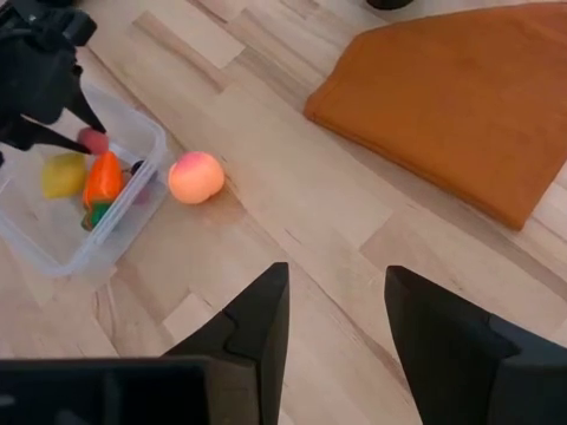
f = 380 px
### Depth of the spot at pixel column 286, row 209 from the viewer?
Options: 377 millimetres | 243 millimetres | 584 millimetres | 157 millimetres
377 millimetres

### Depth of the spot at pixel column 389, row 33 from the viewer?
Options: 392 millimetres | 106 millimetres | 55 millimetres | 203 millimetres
392 millimetres

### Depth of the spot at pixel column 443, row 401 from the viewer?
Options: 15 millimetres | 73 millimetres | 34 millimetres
73 millimetres

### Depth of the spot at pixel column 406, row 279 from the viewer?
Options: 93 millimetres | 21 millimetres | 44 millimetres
93 millimetres

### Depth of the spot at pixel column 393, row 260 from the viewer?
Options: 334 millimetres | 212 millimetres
334 millimetres

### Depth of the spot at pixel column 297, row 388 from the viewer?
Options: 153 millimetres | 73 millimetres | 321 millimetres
321 millimetres

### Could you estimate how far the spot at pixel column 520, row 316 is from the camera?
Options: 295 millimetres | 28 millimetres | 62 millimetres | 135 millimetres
295 millimetres

